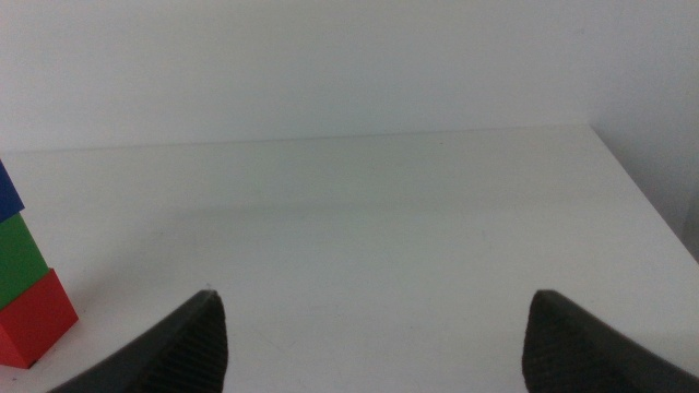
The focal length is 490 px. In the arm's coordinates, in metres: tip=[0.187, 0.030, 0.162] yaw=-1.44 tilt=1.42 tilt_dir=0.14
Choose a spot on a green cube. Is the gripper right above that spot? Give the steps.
Green cube: pixel (23, 263)
Spot straight below the gripper: below the image
Error right in the image ≈ -0.240 m
Error up in the image ≈ 0.188 m
Image right, in the arm's axes = (cos(yaw), sin(yaw)) = (cos(-1.44), sin(-1.44)) = (0.130, -0.991)
Image up, in the arm's axes = (-sin(yaw), cos(yaw)) = (0.991, 0.130)
Move = error right · image right + error up · image up = -0.240 · (0.130, -0.991) + 0.188 · (0.991, 0.130) = (0.155, 0.262) m
Goal = tip + move = (0.187, 0.030) + (0.155, 0.262) = (0.342, 0.292) m
Length of the move = √(0.155² + 0.262²) = 0.304 m
Lined up (within 0.02 m)? 0.304 ≥ 0.02, so no
